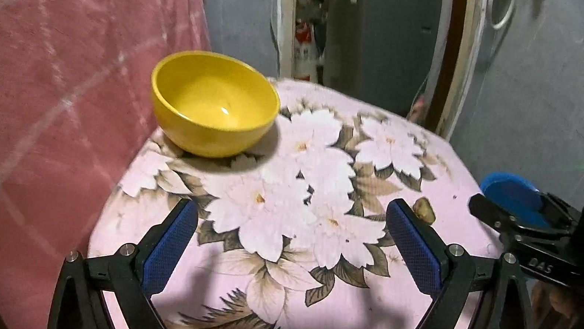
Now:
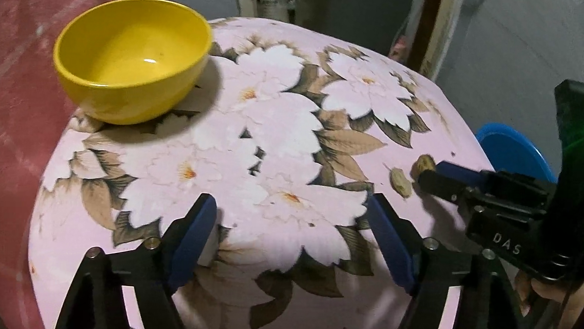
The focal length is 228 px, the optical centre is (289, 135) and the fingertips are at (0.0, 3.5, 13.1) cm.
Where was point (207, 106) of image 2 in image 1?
[270, 151]
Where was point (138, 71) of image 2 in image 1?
[218, 117]
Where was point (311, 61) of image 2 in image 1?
[348, 123]
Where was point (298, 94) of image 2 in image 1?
[338, 149]
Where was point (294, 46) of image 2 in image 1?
[334, 110]
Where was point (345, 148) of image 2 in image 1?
[371, 190]
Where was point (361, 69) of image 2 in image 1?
[385, 131]
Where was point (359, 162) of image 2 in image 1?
[381, 201]
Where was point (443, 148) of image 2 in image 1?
[447, 193]
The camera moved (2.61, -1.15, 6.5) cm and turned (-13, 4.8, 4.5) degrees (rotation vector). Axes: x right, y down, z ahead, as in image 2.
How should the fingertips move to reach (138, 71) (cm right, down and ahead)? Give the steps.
In image 1: (218, 117)
Lens distortion: too large to triangulate
Estimated depth ≈ 18.5 cm
Right of the camera ≈ -15.2 cm
Down from the camera ≈ -6.5 cm
From the fingertips = (right, down, depth) − fingertips = (-15.2, -6.5, 18.5) − (0.0, 3.5, 13.1) = (-15.2, -10.0, 5.4) cm
Between the fingers? no
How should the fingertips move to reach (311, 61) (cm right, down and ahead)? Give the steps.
In image 1: (348, 123)
Lens distortion: small
Without the rotation = (348, 123) rotated by (13, -4.8, -4.5) degrees = (327, 66)
Parallax in x = 327 − 311 = 16 px
Pixels from centre = 327 − 289 = 38 px
Depth = (focal length × move right − pixels from centre × move ahead) ÷ parallax = (228 × 2.61 − 38 × 6.5) ÷ 16 = (595.08 − 247) ÷ 16 = 348.08 ÷ 16 = 21.8 cm
Right of the camera ≈ 2.2 cm
Down from the camera ≈ -7.4 cm
From the fingertips = (right, down, depth) − fingertips = (2.2, -7.4, 21.8) − (0.0, 3.5, 13.1) = (2.2, -10.9, 8.7) cm
Between the fingers? no
